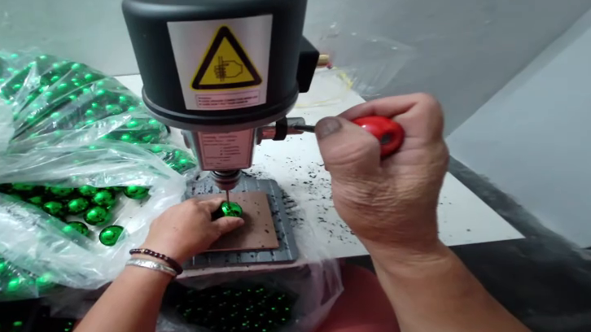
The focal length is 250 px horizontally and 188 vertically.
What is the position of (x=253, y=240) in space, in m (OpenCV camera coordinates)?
(-0.052, 0.125, 0.317)

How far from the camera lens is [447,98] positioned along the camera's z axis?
50.63 inches

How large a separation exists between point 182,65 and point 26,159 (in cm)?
34.4

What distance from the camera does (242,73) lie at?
0.108 metres

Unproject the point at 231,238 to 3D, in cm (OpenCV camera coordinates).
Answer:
(-8.1, 12.4, 31.5)

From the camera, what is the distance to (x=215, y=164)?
19.4 centimetres

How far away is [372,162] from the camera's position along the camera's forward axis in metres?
0.136

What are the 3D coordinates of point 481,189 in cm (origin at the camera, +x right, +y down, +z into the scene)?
(85.3, 15.4, 152.8)

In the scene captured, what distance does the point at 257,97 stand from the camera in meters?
0.122

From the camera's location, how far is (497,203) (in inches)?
55.97

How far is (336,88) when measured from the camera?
28.75 inches

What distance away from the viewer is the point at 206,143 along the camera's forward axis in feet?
0.554

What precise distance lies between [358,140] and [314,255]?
27.3 cm

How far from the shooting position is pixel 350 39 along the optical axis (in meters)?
0.762
